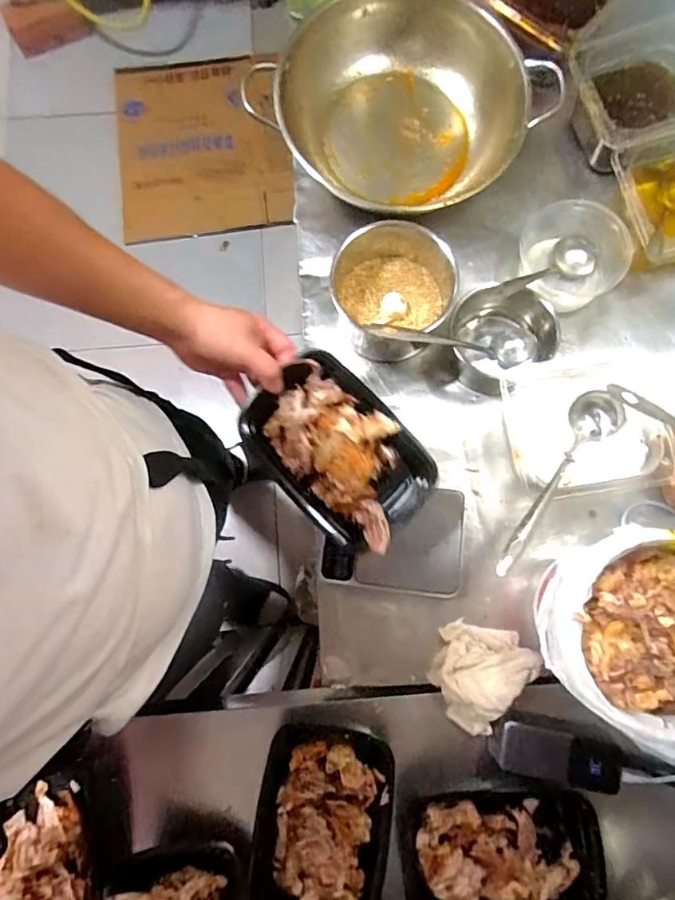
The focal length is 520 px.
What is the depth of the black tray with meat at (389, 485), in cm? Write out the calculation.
Opposite edges: (283, 369), (421, 507)
Real size parallel to the image plane ≈ 21.7 cm
Size in pixels = √((421 - 283)² + (507 - 369)²) = 195 px
Depth = focal length × real size / size in pixels = 520 × 21.7 / 195 = 57.9 cm
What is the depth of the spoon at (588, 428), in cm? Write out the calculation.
Opposite edges: (624, 405), (496, 570)
Real size parallel to the image plane ≈ 23.3 cm
Size in pixels = √((624 - 496)² + (570 - 405)²) = 209 px
Depth = focal length × real size / size in pixels = 520 × 23.3 / 209 = 58.0 cm
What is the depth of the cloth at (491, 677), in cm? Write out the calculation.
Opposite edges: (517, 633), (446, 716)
Real size parallel to the image plane ≈ 12.7 cm
Size in pixels = √((517 - 446)² + (716 - 633)²) = 109 px
Depth = focal length × real size / size in pixels = 520 × 12.7 / 109 = 60.6 cm
